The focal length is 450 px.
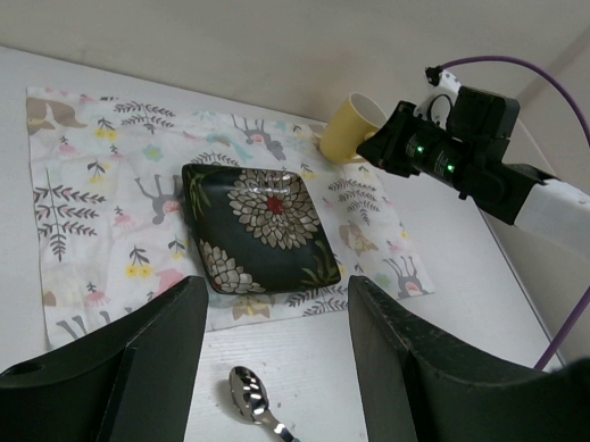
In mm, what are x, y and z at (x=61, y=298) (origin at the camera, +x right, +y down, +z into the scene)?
(-227, 75, 427)

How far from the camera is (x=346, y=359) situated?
1.808 ft

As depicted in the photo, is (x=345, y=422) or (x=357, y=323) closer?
(x=357, y=323)

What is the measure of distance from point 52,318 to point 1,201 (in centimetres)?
14.1

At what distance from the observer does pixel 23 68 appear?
1.853 feet

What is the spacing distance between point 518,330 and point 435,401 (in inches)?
32.05

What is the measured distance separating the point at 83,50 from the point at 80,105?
0.089 meters

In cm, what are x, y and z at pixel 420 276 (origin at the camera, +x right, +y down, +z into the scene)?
(20.1, 9.0, 71.3)

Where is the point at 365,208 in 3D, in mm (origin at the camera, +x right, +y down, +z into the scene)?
(117, -20, 743)

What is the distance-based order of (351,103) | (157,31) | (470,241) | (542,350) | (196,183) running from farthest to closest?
(470,241), (542,350), (351,103), (157,31), (196,183)

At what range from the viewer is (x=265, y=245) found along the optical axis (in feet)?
1.915

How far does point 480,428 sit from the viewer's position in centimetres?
5.1

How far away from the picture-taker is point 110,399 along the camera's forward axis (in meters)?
0.072

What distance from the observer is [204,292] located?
0.147 meters

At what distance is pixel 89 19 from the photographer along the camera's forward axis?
1.884 feet

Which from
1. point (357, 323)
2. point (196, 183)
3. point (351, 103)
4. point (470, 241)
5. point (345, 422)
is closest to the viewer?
point (357, 323)

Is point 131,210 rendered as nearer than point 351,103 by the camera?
Yes

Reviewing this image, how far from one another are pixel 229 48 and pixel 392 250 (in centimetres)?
40.0

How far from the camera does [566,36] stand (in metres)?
0.824

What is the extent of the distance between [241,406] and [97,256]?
0.218 metres

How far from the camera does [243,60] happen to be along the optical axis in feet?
2.257

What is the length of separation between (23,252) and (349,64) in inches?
21.98

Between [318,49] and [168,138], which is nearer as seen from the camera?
[168,138]
